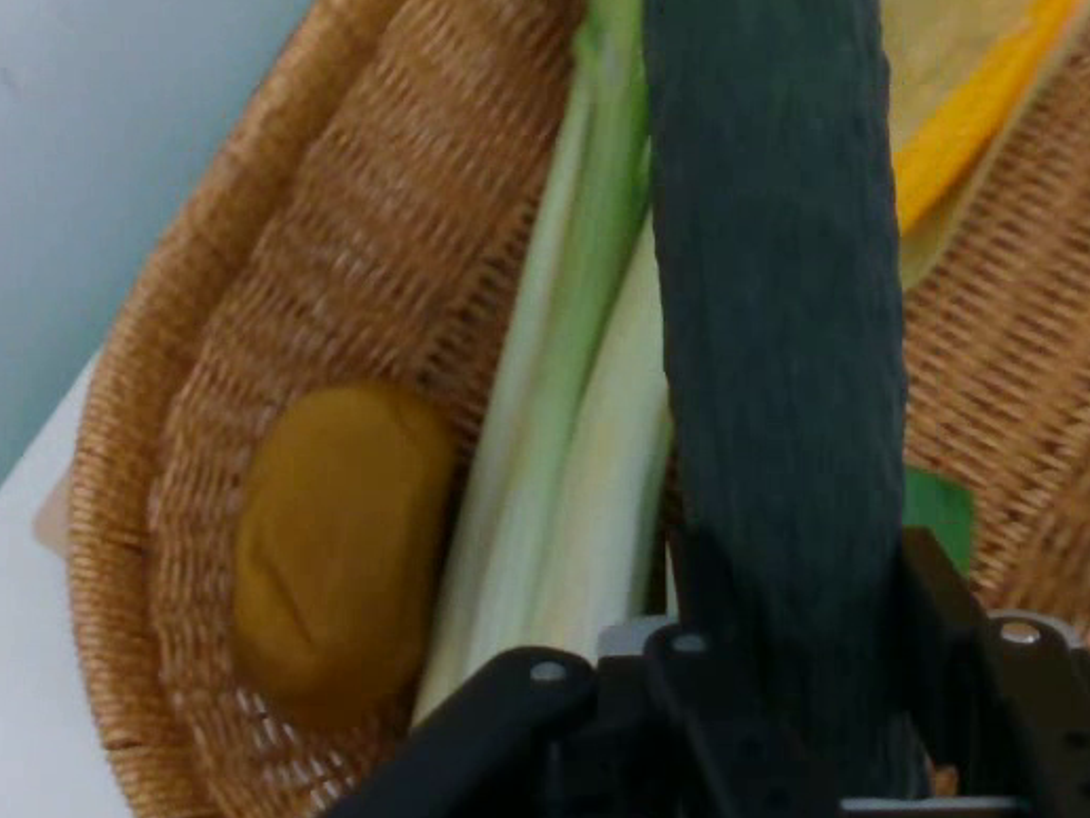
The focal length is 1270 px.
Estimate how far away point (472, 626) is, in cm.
32.7
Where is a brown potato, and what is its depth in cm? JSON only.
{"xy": [339, 548], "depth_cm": 32.3}
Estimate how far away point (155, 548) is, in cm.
33.5
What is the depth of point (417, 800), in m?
0.119
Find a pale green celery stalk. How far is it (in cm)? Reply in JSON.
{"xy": [579, 459], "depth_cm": 32.6}
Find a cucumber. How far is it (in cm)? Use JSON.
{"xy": [778, 330], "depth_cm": 17.1}
